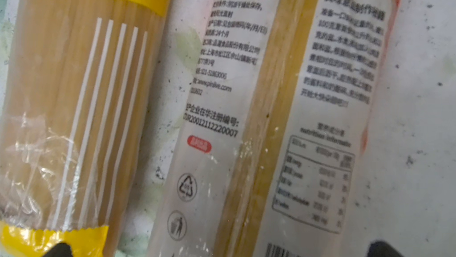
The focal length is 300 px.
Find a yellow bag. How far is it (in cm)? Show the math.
Pixel: (87, 37)
Opposite edges: (17, 13), (159, 47)
Size in pixels = sqrt((159 - 17)^2 + (47 - 13)^2) = 146 px
Actual size ≈ 7.1 cm
Depth = focal length * actual size / size in pixels = 300 * 7.1 / 146 = 14.6 cm
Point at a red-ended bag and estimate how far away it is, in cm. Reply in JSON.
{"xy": [300, 64], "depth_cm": 12.4}
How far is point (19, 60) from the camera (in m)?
0.143
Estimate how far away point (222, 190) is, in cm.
12.3
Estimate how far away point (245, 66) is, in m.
0.127
